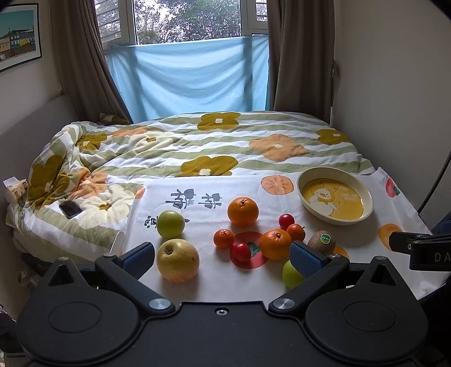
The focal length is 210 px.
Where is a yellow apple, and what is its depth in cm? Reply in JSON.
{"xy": [177, 258], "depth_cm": 30.7}
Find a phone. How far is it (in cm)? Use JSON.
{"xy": [69, 208], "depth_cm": 76.1}
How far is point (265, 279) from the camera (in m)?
0.331
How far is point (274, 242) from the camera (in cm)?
33.9
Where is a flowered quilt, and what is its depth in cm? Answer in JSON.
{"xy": [99, 167], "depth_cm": 101.4}
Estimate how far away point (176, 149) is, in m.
1.097
